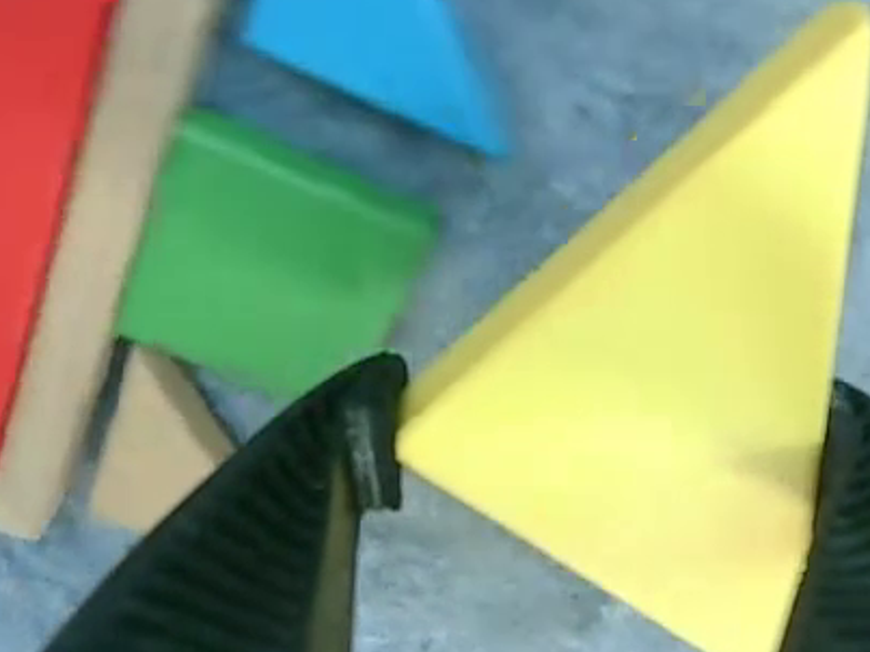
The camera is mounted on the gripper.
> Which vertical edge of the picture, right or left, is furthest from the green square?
right
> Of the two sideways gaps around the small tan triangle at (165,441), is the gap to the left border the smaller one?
yes
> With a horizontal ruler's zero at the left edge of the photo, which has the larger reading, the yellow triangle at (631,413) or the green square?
the yellow triangle
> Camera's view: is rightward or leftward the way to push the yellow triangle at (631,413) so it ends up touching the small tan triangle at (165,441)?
leftward
